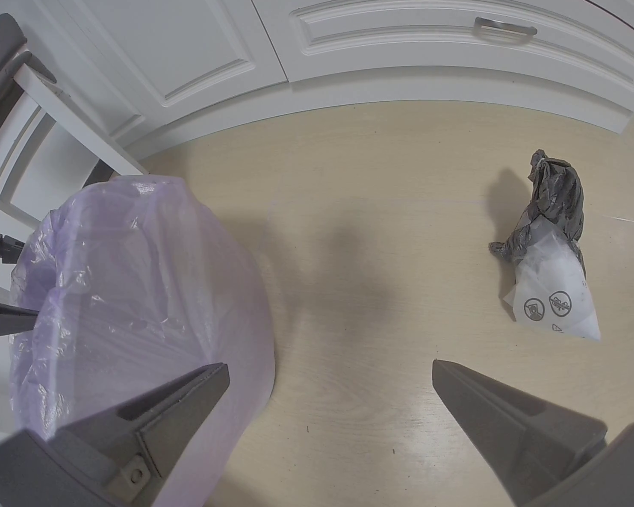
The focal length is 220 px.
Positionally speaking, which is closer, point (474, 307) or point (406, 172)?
point (474, 307)

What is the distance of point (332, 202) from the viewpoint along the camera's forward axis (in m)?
0.334

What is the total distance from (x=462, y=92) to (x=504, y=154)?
161mm

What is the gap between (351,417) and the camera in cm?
21.3

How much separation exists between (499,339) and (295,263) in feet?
0.907

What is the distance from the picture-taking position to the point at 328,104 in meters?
0.433

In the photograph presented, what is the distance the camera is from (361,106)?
41.2cm

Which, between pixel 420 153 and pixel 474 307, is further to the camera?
pixel 420 153

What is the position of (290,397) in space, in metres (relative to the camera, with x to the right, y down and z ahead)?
(-0.034, 0.176, 0.243)

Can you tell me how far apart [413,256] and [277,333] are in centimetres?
20.1

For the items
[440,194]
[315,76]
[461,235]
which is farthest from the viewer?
[315,76]

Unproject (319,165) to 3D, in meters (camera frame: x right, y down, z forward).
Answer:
(0.004, -0.154, 0.374)

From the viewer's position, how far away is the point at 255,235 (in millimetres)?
356

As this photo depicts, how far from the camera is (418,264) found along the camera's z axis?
259 mm

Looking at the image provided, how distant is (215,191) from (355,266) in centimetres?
33.9

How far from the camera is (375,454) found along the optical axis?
0.186m

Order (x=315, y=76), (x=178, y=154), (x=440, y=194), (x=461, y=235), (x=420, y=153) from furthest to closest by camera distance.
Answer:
(x=178, y=154) > (x=315, y=76) > (x=420, y=153) > (x=440, y=194) > (x=461, y=235)

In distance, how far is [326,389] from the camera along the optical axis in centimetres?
23.5

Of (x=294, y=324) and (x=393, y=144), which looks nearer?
(x=294, y=324)

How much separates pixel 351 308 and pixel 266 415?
0.582ft

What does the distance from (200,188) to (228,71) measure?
0.263 m

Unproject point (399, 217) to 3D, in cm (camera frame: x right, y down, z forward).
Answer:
(11.3, -4.9, 29.1)

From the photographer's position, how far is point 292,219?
0.345 meters
